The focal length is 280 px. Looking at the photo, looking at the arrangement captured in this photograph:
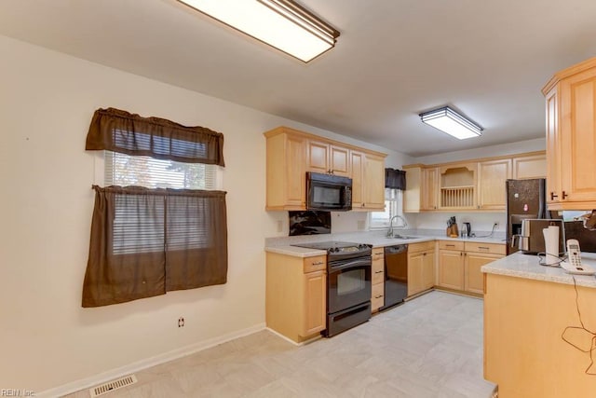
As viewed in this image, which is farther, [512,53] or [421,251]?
[421,251]

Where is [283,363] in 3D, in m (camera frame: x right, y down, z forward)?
(-0.13, 1.47, 2.49)

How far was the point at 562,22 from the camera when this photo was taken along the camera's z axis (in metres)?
1.73

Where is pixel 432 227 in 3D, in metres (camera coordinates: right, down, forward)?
(2.69, 0.58, 5.55)

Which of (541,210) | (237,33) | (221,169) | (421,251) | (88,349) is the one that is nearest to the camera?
(237,33)

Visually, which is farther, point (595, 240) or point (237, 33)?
point (595, 240)

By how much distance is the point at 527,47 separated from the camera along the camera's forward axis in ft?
6.49

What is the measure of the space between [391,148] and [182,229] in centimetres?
405

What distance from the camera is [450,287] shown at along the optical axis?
4621mm

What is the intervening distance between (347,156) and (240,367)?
107 inches

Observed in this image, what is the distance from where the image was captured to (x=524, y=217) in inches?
149

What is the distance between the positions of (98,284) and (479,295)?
4.96m

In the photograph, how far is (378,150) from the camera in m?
5.04

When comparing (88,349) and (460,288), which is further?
(460,288)

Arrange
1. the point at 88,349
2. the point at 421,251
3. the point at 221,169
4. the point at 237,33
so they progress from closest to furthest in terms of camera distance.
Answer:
the point at 237,33 < the point at 88,349 < the point at 221,169 < the point at 421,251

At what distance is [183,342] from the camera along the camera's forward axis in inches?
104

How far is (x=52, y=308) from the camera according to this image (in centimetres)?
206

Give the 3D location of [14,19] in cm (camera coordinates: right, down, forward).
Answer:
(-179, -114, 175)

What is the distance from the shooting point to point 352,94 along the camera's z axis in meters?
2.83

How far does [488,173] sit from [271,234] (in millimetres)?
3811

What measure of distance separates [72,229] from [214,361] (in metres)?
1.63

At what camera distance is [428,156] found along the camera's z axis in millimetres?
5711

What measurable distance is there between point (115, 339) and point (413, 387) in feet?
7.97
